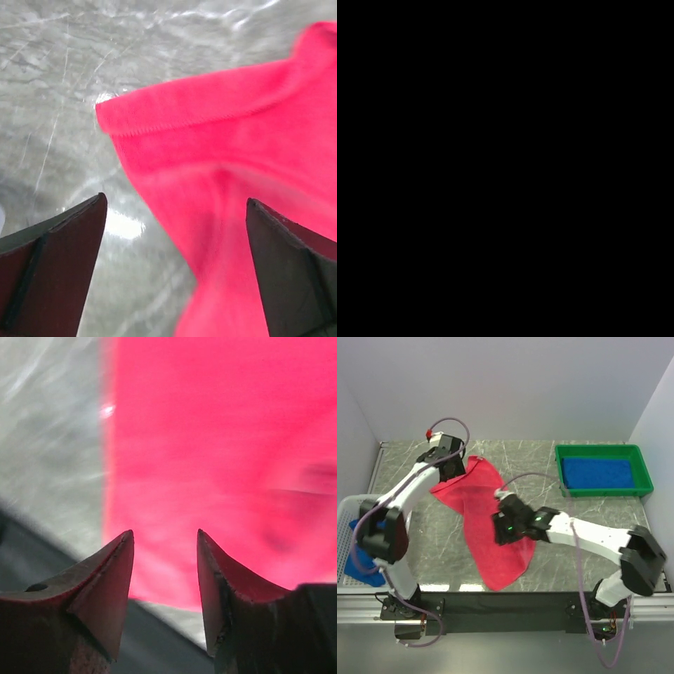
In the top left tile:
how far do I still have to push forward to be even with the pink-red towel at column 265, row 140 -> 4.9 inches.
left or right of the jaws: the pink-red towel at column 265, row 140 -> Right.
